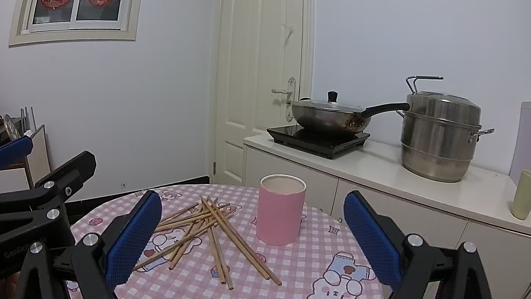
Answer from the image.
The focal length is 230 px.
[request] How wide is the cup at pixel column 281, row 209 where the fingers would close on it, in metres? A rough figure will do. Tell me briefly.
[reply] The cup at pixel column 281, row 209 is roughly 0.08m across.
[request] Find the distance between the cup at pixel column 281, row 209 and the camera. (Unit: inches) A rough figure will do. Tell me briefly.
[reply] The cup at pixel column 281, row 209 has a depth from the camera of 14in.
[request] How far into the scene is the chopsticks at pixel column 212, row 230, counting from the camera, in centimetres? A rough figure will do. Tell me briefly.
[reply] The chopsticks at pixel column 212, row 230 appears at a camera distance of 38cm.
